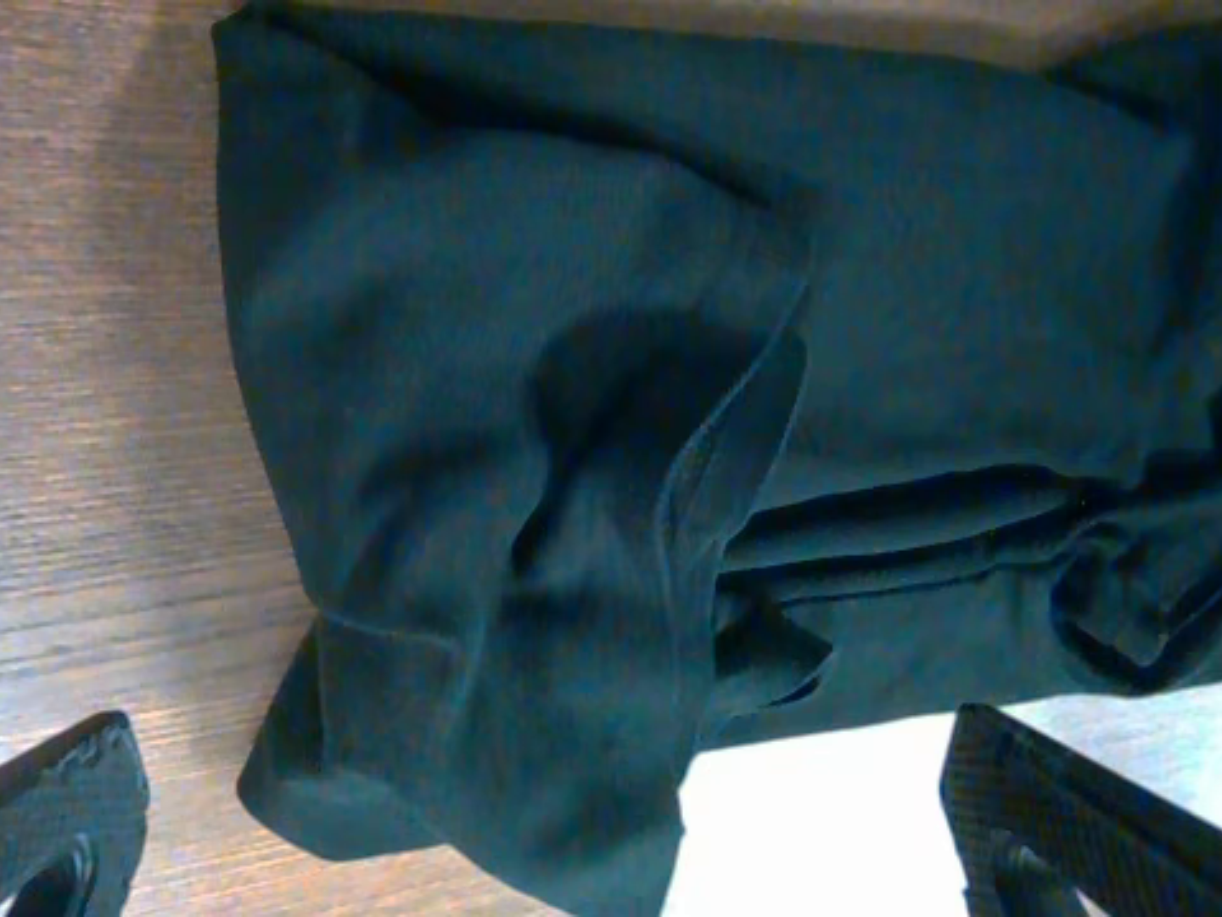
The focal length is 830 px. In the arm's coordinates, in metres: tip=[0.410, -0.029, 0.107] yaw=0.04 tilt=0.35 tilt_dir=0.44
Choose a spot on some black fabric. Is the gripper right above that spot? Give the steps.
Black fabric: pixel (861, 424)
Going straight down, the gripper lands at: (395, 457)
Error right in the picture: about 0.130 m
Error up in the picture: about -0.002 m
Picture right, in the arm's axes = (cos(yaw), sin(yaw)) = (cos(0.04), sin(0.04)) = (0.999, 0.040)
Picture up, in the arm's axes = (-sin(yaw), cos(yaw)) = (-0.040, 0.999)
Move = error right * picture right + error up * picture up = 0.130 * (0.999, 0.040) + (-0.002) * (-0.040, 0.999) = (0.130, 0.003) m
New position = tip + move = (0.410, -0.029) + (0.130, 0.003) = (0.540, -0.026) m
Length of the move = sqrt(0.130^2 + 0.003^2) = 0.130 m
Lined up (within 0.02 m)? 0.130 >= 0.02, so no
